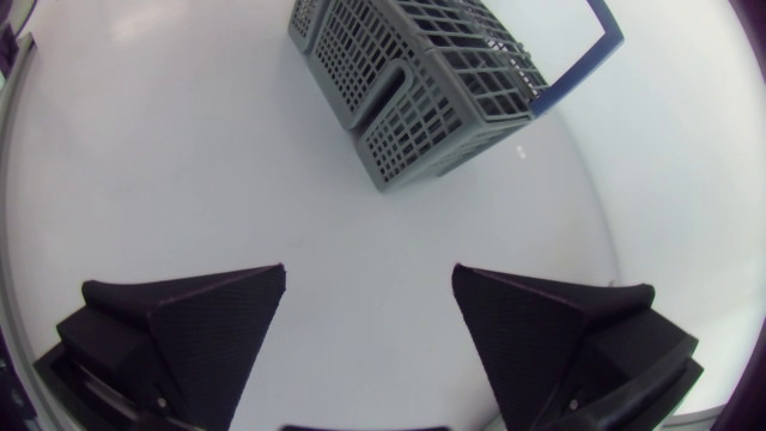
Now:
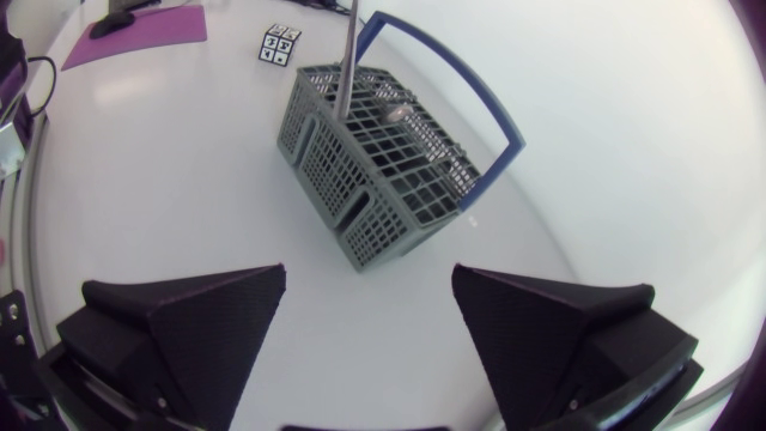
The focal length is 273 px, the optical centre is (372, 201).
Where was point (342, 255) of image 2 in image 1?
[361, 167]
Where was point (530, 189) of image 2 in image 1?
[579, 132]
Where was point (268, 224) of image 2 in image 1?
[264, 120]
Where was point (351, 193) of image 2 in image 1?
[378, 73]
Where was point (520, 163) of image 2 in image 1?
[570, 101]
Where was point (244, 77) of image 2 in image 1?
out of view
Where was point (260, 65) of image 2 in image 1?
out of view
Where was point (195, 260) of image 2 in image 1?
[162, 167]
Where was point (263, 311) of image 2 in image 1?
on the gripper
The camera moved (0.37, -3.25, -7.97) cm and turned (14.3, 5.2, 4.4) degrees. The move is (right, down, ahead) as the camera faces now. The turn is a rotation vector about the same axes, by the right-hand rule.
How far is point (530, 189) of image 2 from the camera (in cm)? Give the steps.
Match in image 1: (579, 132)
Lens distortion: too large to triangulate
Estimated depth ≈ 61.0 cm
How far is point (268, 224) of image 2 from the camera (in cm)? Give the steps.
Match in image 1: (264, 120)
Lens distortion: too large to triangulate
Estimated depth ≈ 28.3 cm
